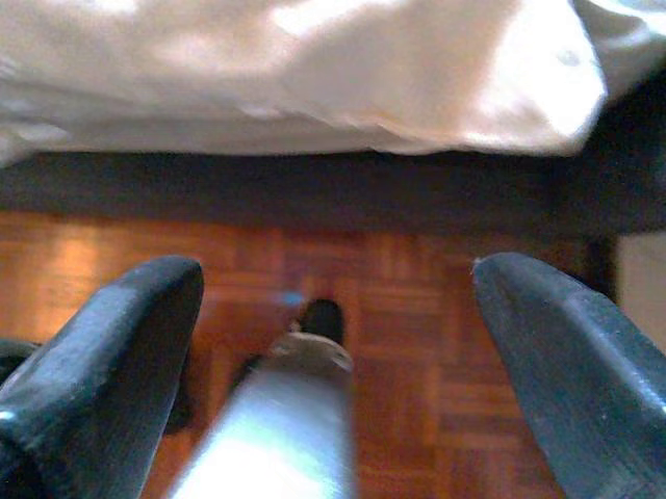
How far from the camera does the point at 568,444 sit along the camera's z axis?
2.73 inches

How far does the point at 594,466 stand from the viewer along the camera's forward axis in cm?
6.4

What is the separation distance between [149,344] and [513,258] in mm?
75

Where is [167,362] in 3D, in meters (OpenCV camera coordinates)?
(-0.032, 0.023, 0.081)

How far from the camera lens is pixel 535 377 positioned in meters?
0.08

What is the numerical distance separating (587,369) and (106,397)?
71 millimetres

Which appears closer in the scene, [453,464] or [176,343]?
[176,343]

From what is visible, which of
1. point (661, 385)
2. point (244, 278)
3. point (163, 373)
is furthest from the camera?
point (244, 278)

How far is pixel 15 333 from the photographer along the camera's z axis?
67.5cm

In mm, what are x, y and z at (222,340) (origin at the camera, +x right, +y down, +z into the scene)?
(-175, 152, 664)

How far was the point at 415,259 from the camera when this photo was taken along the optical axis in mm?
652

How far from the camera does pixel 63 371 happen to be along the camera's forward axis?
5.7cm

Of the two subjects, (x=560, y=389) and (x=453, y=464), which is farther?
(x=453, y=464)

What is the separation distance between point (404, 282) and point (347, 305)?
9.6 centimetres

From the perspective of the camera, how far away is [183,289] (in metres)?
0.09

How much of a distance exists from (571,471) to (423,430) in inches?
25.61

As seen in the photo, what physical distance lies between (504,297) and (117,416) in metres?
0.08

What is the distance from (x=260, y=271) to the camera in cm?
65.5

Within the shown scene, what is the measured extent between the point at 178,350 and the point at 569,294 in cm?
7.6

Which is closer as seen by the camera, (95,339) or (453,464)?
(95,339)

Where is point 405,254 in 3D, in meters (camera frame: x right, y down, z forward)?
(0.114, 0.015, 0.652)

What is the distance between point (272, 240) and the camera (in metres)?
0.65

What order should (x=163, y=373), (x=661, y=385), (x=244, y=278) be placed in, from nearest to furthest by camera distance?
(x=661, y=385), (x=163, y=373), (x=244, y=278)
